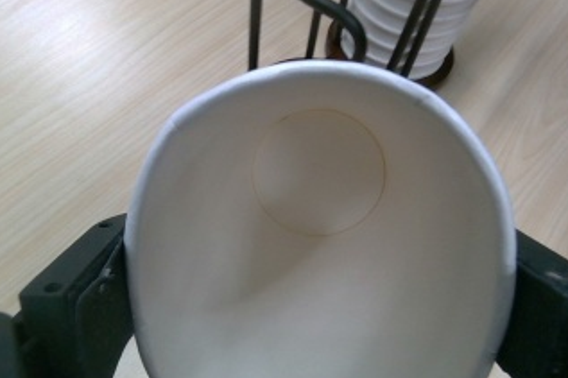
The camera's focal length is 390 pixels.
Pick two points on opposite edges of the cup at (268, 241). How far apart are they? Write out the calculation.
True span ~ 7.5 cm
Endpoints: (124, 241), (515, 241)
Span in pixels = 515 - 124 = 391 px
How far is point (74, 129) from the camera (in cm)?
28.6
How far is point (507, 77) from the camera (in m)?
0.330
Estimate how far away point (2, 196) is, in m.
0.261
